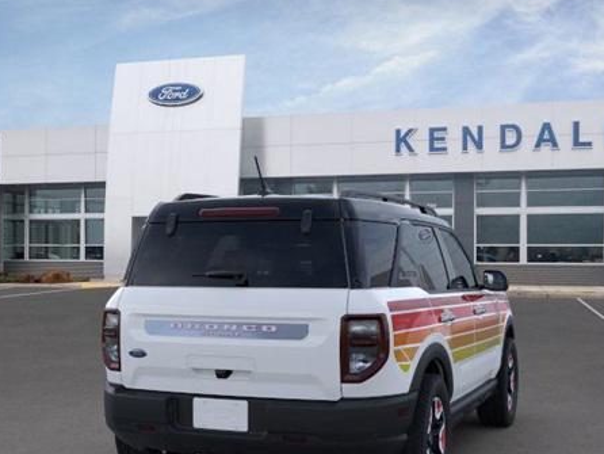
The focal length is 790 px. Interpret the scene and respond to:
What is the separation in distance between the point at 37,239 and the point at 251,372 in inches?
1294

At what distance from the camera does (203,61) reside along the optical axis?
1219 inches

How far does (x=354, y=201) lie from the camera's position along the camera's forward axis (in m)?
4.64

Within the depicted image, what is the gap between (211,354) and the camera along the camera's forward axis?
4.38 meters

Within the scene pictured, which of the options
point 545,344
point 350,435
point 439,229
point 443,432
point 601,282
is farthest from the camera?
point 601,282

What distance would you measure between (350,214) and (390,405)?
109 centimetres

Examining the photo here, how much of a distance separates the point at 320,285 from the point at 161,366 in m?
1.03

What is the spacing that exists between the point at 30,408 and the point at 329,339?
4.52 metres

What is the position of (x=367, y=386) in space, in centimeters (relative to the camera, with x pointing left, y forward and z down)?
(-35, 420, 85)

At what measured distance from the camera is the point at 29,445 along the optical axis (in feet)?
20.3

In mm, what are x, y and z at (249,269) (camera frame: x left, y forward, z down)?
(299, 4541, 241)

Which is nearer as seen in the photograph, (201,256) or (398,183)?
(201,256)

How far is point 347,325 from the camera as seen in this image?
4189mm

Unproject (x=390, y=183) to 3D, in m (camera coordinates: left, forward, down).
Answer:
(-3.43, 30.86, -1.67)

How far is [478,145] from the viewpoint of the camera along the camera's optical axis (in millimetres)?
29001

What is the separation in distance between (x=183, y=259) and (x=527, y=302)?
18520 mm

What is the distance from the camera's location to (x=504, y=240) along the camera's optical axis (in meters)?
29.7

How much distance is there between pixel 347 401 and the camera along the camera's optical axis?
4.18 m

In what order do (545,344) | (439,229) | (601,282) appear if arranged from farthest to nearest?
(601,282)
(545,344)
(439,229)

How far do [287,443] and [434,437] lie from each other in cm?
105

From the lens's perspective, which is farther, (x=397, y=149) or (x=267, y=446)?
(x=397, y=149)

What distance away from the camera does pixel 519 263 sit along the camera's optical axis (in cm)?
2930
